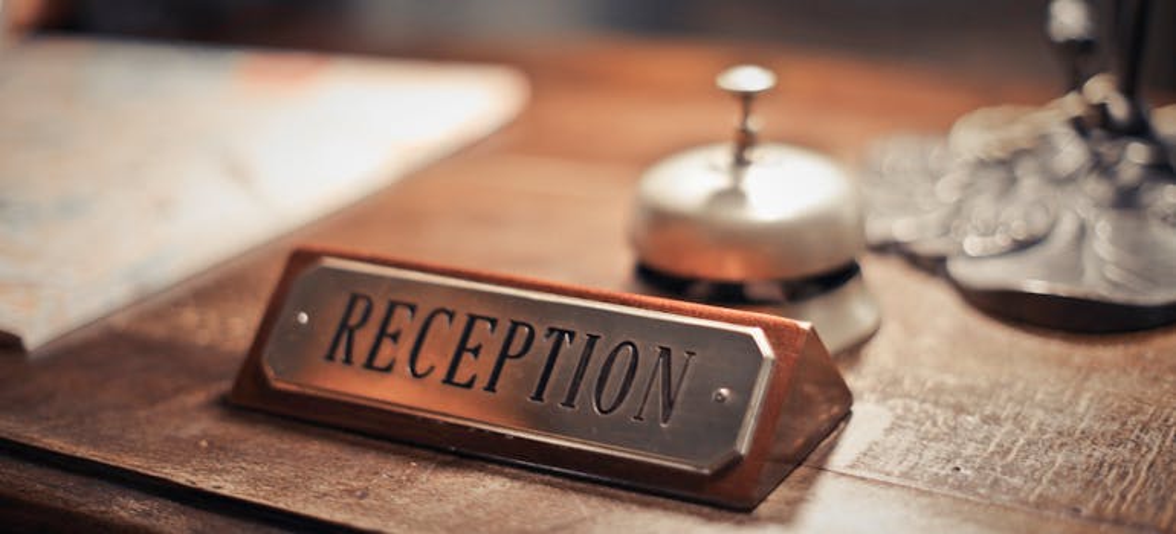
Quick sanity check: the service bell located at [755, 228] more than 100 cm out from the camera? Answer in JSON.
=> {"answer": false}
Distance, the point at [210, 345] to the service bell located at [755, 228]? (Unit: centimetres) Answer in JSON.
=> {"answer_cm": 18.0}
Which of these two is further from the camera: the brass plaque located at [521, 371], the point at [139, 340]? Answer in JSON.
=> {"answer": "point at [139, 340]"}
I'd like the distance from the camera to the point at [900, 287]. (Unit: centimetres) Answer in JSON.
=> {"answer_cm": 62.7}
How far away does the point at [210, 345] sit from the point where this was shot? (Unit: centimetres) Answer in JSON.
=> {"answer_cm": 58.8}
